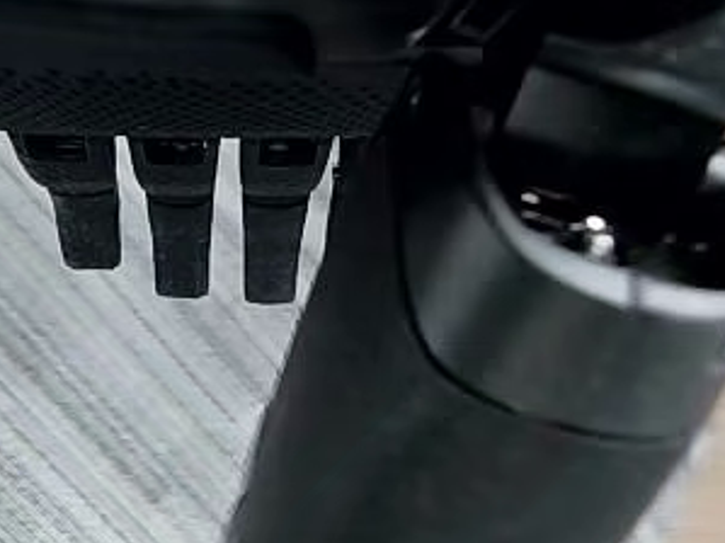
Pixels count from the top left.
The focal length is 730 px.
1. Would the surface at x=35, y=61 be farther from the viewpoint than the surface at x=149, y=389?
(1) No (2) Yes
(1)
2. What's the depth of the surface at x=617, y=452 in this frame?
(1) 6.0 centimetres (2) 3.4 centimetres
(1)
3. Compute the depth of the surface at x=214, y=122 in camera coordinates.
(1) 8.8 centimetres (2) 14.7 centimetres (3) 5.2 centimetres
(1)
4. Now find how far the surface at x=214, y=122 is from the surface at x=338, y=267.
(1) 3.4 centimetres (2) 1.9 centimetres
(1)
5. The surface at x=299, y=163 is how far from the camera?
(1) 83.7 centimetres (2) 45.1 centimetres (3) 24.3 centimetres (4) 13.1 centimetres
(4)
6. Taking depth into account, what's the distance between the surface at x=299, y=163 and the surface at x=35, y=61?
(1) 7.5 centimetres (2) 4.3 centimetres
(1)
